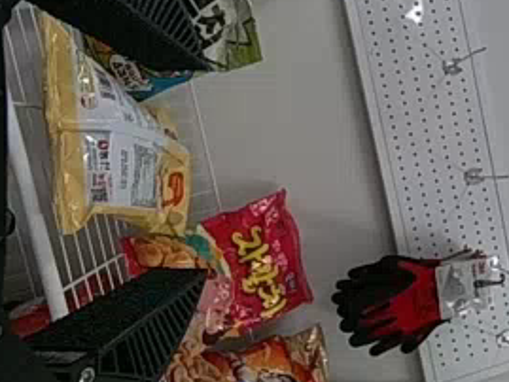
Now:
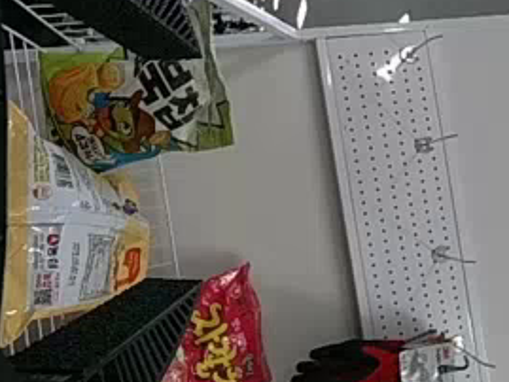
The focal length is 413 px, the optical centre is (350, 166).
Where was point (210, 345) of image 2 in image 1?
[254, 263]
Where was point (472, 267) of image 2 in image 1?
[505, 183]
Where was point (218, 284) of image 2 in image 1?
[257, 209]
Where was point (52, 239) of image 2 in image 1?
[102, 144]
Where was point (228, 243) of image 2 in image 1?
[263, 171]
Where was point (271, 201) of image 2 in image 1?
[302, 129]
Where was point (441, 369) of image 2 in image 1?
[477, 284]
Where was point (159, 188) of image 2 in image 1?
[195, 121]
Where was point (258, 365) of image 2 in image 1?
[299, 285]
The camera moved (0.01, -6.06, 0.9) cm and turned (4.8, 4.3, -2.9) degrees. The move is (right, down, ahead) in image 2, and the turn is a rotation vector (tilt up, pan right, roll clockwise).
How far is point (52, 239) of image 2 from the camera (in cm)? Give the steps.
Match in image 1: (102, 144)
Lens distortion: small
Without the rotation = (102, 144) rotated by (-4.8, -4.3, 2.9) degrees = (59, 164)
Parallax in y = 164 - 239 = -75 px
Pixels from centre = 164 - 166 = -2 px
Depth = (focal length * move down - pixels from centre * move ahead) / parallax = (413 * (-6.06) - (-2) * 0.9) / (-75) = (-2502.78 - (-1.8)) / (-75) = -2500.98 / (-75) = 33.3 cm
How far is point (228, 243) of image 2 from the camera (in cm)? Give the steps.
Match in image 1: (263, 171)
Lens distortion: small
Without the rotation = (263, 171) rotated by (-4.8, -4.3, 2.9) degrees = (229, 201)
Parallax in y = 201 - 243 = -42 px
Pixels from centre = 201 - 166 = 35 px
Depth = (focal length * move down - pixels from centre * move ahead) / parallax = (413 * (-6.06) - 35 * 0.9) / (-42) = (-2502.78 - 31.5) / (-42) = -2534.28 / (-42) = 60.3 cm
